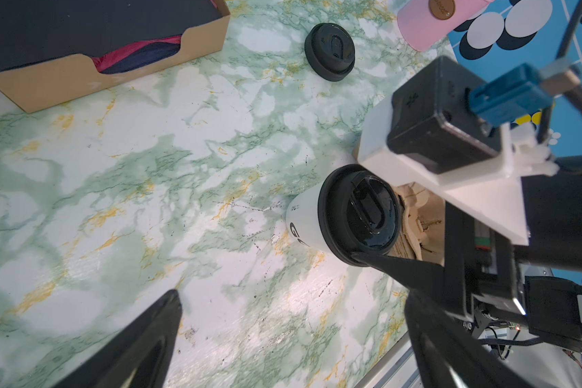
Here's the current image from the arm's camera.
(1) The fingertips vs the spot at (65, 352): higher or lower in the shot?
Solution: higher
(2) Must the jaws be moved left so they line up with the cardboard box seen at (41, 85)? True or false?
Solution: true
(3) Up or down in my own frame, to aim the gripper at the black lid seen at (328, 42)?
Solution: up
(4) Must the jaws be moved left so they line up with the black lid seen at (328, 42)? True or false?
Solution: false
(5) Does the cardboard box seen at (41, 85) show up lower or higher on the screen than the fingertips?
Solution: higher
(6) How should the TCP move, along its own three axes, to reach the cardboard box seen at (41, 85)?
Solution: 204 millimetres left / 62 millimetres up / 137 millimetres forward
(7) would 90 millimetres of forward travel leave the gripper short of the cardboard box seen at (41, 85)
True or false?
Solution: true
